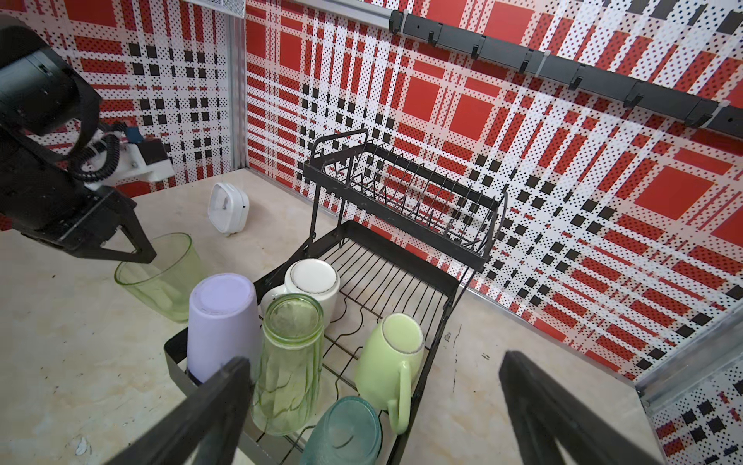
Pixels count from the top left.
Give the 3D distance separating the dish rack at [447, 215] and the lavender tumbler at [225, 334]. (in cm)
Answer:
52.8 centimeters
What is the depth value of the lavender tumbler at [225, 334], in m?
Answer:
0.273 meters
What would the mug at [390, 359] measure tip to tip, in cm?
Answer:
12.3 centimeters
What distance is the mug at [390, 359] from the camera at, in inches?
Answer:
12.2 inches
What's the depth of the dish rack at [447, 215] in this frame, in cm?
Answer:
65.6 centimeters
